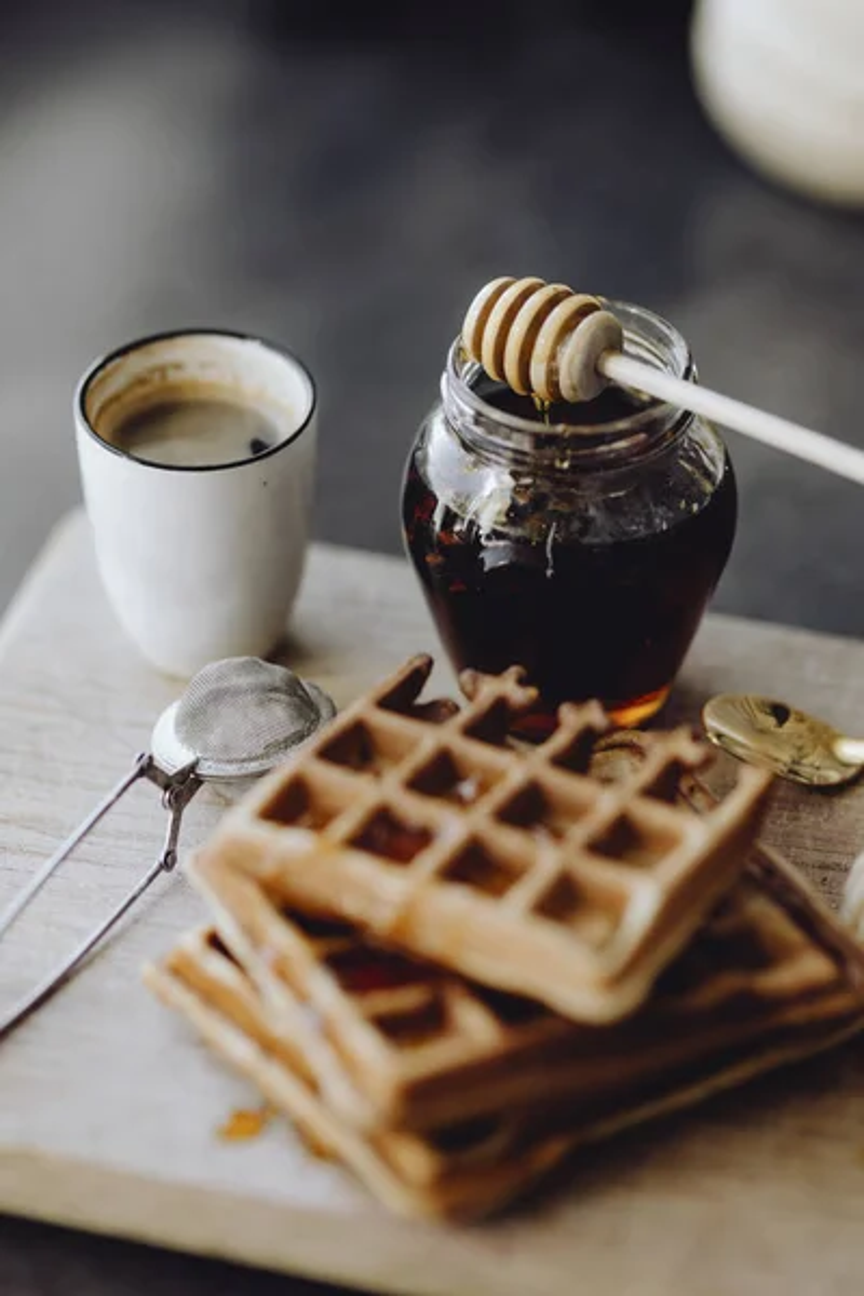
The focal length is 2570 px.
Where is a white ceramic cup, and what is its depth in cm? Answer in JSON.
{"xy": [201, 517], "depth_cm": 62.5}
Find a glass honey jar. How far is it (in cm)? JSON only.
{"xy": [571, 528], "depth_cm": 59.3}
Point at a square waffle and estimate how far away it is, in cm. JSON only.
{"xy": [497, 843], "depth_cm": 52.6}
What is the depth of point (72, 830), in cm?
61.2
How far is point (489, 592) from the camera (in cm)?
60.7
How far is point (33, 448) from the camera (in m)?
0.830
